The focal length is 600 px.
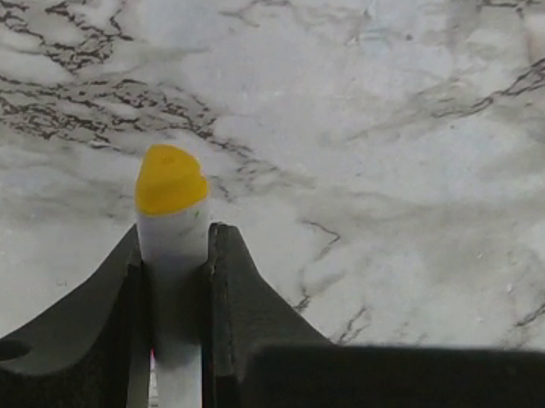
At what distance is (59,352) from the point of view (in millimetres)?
71

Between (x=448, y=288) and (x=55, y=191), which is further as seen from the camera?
(x=448, y=288)

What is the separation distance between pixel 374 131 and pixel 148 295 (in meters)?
0.103

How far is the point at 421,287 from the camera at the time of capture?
9.06 inches

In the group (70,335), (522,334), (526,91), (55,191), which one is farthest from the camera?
(522,334)

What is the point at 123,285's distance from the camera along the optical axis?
0.100m

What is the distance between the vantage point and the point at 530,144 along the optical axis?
210 mm

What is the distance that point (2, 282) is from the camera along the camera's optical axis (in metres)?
0.184

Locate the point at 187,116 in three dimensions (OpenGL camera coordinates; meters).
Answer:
(-0.025, 0.026, -0.172)

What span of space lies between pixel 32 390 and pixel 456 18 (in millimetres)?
169

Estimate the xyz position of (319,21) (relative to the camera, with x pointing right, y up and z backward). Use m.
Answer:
(0.013, 0.052, -0.169)

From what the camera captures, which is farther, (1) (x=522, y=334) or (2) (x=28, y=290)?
(1) (x=522, y=334)

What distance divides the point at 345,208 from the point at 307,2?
0.071 metres

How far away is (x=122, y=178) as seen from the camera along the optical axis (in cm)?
17.7

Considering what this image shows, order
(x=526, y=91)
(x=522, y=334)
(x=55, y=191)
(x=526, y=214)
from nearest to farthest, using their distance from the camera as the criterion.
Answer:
(x=55, y=191) < (x=526, y=91) < (x=526, y=214) < (x=522, y=334)

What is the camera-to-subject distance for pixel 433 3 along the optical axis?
0.176m

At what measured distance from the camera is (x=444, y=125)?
0.648 feet

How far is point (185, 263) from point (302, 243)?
9.5cm

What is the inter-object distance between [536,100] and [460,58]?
3.4 centimetres

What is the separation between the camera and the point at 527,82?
198mm

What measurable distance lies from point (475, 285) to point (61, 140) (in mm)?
162

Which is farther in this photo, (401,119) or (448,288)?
(448,288)

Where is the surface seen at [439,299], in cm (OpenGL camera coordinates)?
(6.3, -3.6, -23.5)
